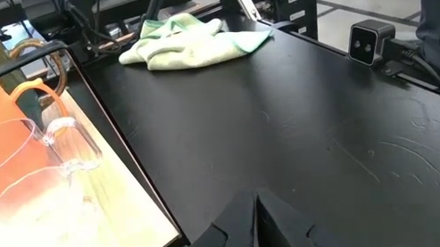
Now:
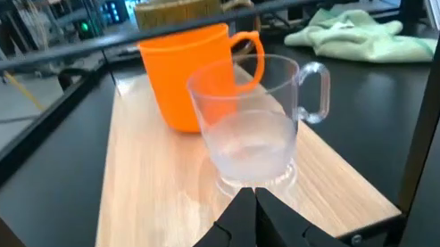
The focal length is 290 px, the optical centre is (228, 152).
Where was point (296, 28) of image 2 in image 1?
[129, 44]
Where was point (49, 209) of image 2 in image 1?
out of view
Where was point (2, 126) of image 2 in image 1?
out of view
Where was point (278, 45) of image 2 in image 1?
[114, 67]
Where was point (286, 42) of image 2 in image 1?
[121, 61]
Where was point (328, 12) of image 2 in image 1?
[155, 22]
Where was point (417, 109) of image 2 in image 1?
[231, 110]
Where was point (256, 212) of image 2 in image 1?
on the gripper
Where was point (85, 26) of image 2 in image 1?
out of view
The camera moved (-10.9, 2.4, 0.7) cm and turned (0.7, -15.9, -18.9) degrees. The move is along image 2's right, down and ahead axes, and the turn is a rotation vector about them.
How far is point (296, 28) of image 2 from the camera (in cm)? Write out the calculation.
Same point in image 1: (129, 44)
Lens distortion: small
Without the rotation = (129, 44) rotated by (-0.7, 15.9, 18.9) degrees = (249, 40)
Disparity in x = 249 − 296 = -47 px
Pixels from centre = 249 − 228 = 21 px
Depth = (focal length × move right − pixels from centre × move ahead) / disparity = (290 × (-10.9) − 21 × 0.7) / (-47) = (-3161 − 14.7) / (-47) = -3175.7 / (-47) = 67.6 cm
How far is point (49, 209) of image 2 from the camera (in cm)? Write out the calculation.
Same point in image 1: out of view, so can't triangulate
Depth by eye ≈ 29.7 cm
